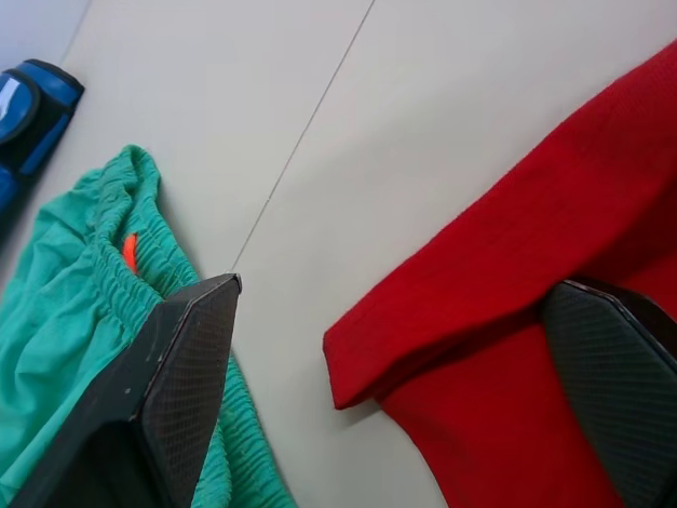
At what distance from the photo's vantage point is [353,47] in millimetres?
162

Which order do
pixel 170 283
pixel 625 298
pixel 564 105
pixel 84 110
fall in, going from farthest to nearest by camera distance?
pixel 84 110
pixel 170 283
pixel 564 105
pixel 625 298

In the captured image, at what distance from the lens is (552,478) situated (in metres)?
0.087

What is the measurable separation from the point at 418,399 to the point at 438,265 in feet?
0.104

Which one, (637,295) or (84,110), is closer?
(637,295)

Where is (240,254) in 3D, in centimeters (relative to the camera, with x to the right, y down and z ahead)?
(-3.9, 0.0, 17.0)

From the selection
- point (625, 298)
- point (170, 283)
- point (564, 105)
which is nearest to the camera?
point (625, 298)

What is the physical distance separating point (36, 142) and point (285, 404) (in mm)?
321

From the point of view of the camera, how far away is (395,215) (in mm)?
129

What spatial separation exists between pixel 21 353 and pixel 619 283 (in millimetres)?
216

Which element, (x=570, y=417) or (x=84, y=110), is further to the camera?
(x=84, y=110)

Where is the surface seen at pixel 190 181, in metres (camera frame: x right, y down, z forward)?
(-0.072, -0.035, 0.206)

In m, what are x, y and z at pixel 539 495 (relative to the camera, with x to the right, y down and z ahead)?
(0.041, 0.050, 0.087)

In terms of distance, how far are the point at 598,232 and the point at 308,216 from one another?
0.094 metres

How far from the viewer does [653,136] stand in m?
0.082

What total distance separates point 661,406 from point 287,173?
13.7cm

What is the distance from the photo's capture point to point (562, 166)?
0.298 ft

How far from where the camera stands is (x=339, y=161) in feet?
0.499

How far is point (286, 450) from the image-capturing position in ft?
0.424

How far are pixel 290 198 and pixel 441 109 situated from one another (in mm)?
64

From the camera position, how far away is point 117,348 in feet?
0.552

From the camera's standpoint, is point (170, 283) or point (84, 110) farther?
point (84, 110)

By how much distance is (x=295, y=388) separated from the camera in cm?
13.4
